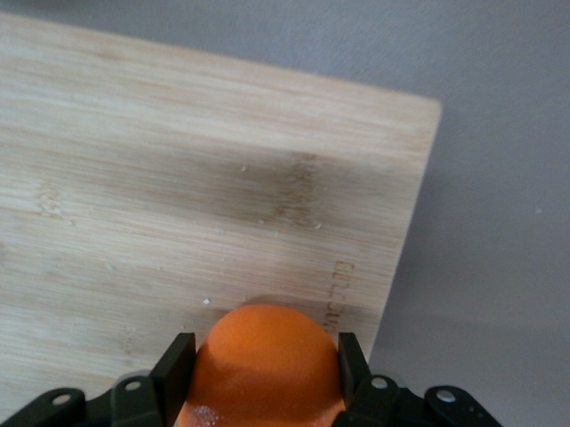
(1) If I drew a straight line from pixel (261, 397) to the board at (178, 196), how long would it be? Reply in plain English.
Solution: As the crow flies, pixel (261, 397) to the board at (178, 196) is 9.8 cm.
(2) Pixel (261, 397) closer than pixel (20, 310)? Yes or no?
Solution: yes
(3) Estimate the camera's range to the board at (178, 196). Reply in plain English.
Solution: The depth at the board at (178, 196) is 16.8 cm.
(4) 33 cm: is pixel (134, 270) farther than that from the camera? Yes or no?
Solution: no
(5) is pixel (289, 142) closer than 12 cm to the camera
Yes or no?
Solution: no
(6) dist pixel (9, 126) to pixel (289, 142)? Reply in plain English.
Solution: The vector from pixel (9, 126) to pixel (289, 142) has a length of 13.2 cm.
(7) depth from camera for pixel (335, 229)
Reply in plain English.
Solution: As far as I can tell, pixel (335, 229) is 17.0 cm from the camera.
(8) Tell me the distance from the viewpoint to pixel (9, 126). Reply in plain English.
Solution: The depth at pixel (9, 126) is 16.2 cm.
